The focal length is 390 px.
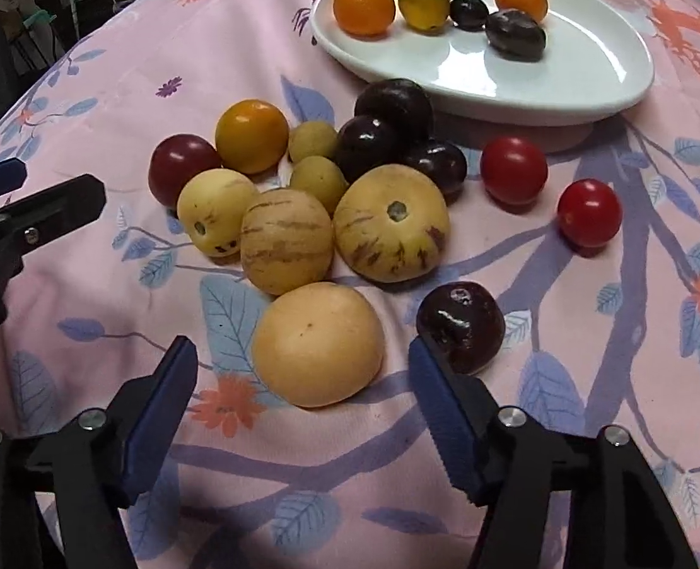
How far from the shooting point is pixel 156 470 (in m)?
0.076

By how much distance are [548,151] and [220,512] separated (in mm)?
219

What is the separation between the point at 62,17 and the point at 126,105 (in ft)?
5.708

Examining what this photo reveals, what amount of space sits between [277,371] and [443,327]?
0.184 ft

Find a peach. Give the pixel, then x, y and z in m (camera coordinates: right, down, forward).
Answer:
(318, 344), at (-0.009, 0.019, 0.120)

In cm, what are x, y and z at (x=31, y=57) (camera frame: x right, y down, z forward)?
(-224.8, -157.7, 170.1)

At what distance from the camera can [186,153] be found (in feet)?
0.550

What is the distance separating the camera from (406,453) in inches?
4.86

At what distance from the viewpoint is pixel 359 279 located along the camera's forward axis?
0.154 meters

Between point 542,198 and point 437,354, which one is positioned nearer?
point 437,354

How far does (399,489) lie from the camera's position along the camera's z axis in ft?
0.381

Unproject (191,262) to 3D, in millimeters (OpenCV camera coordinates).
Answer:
(-75, -10, 174)

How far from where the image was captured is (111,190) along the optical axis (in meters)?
0.211

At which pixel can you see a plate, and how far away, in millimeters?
(618, 82), 191 millimeters

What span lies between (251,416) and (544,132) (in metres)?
0.205

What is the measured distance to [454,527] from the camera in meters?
0.103

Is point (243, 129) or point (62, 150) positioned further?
point (62, 150)

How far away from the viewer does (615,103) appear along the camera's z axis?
15.1 centimetres

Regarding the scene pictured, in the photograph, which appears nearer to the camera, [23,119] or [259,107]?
[259,107]
